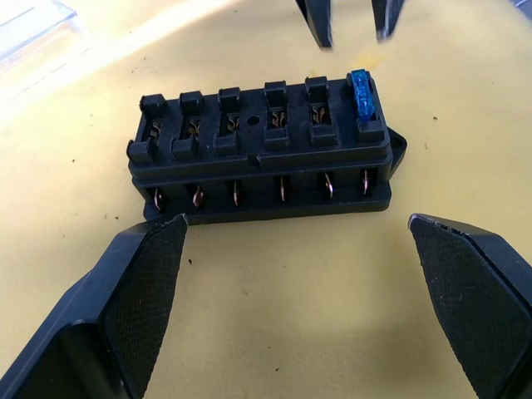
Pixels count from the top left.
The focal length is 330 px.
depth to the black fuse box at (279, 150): 10.8cm.
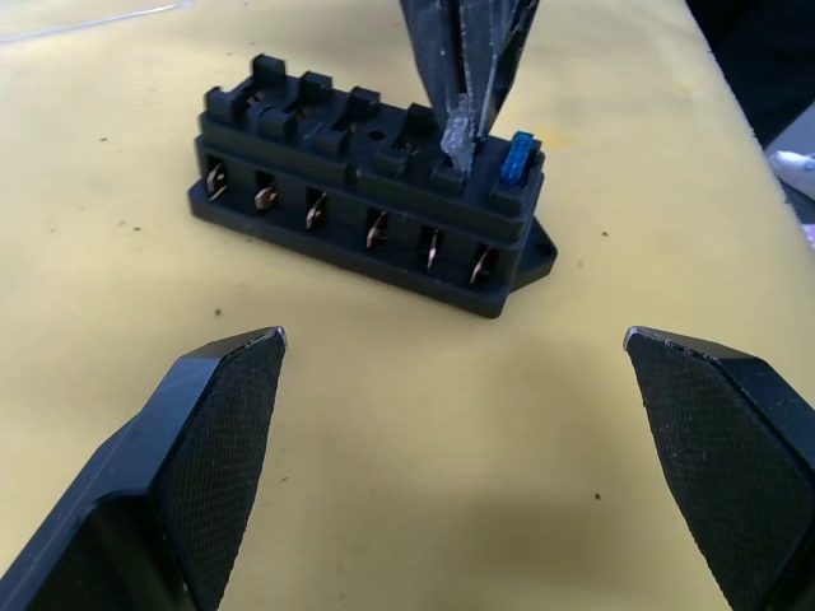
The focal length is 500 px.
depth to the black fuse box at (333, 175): 13.1cm.
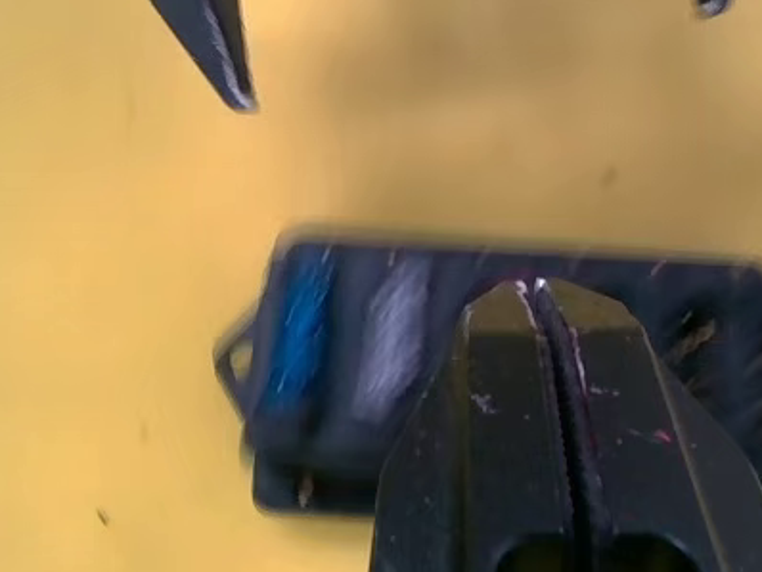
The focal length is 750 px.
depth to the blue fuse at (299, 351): 12.5cm.
